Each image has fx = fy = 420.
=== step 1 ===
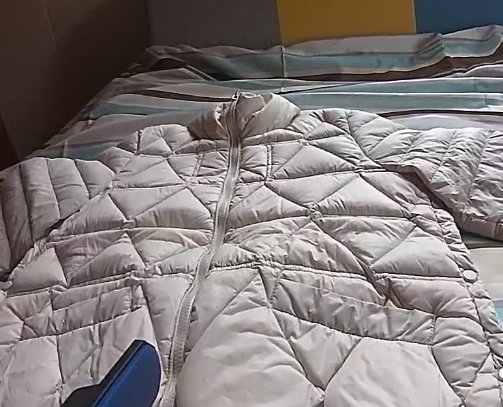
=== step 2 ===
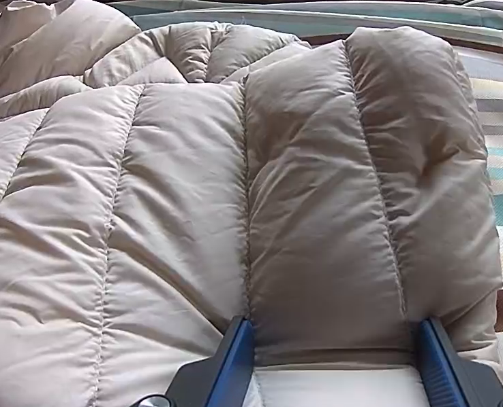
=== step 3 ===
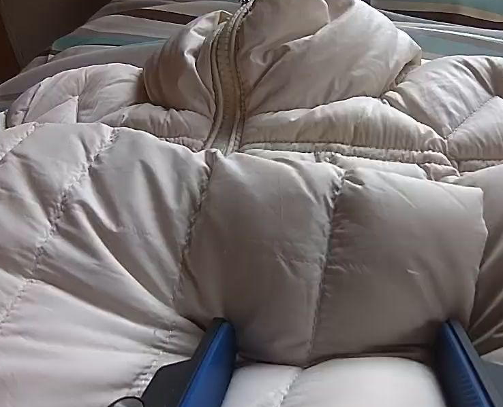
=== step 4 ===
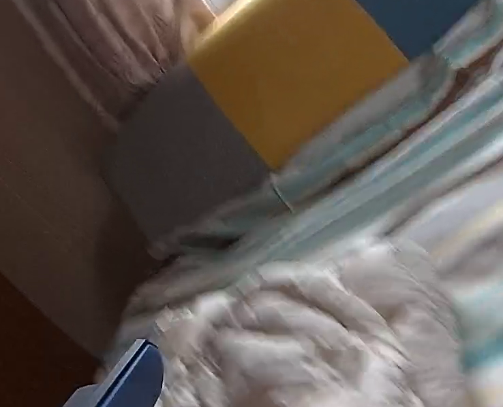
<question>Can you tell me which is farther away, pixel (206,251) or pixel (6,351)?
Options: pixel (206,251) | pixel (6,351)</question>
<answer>pixel (6,351)</answer>
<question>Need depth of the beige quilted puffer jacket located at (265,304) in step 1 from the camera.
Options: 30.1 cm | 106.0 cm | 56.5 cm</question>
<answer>30.1 cm</answer>
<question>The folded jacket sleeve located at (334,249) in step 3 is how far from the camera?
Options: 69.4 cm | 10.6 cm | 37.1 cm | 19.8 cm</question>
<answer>10.6 cm</answer>
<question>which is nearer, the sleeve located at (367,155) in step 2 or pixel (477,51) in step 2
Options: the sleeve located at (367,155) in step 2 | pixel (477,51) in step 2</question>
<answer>the sleeve located at (367,155) in step 2</answer>
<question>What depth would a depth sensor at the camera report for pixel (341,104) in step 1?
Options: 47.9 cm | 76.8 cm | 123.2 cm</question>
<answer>76.8 cm</answer>
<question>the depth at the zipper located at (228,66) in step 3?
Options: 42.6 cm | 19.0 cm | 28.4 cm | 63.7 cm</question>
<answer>19.0 cm</answer>
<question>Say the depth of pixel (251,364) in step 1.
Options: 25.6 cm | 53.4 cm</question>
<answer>25.6 cm</answer>
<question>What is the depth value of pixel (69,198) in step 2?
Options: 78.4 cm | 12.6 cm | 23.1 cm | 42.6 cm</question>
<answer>12.6 cm</answer>
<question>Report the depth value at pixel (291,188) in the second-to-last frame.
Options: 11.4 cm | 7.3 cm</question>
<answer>11.4 cm</answer>
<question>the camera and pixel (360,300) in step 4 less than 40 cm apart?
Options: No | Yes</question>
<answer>Yes</answer>
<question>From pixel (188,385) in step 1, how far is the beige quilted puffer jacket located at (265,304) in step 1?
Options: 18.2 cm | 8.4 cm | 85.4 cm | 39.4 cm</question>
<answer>8.4 cm</answer>
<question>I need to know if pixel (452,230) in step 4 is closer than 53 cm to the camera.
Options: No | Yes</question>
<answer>Yes</answer>
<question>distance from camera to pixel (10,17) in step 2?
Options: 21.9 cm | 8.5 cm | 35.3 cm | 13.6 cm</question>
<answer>21.9 cm</answer>
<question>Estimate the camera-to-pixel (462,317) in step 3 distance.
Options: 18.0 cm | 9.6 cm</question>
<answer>9.6 cm</answer>
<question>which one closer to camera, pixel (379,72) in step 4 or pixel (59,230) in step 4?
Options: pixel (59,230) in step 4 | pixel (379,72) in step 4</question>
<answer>pixel (379,72) in step 4</answer>
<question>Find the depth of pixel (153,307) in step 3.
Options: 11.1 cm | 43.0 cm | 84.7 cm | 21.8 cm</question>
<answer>11.1 cm</answer>
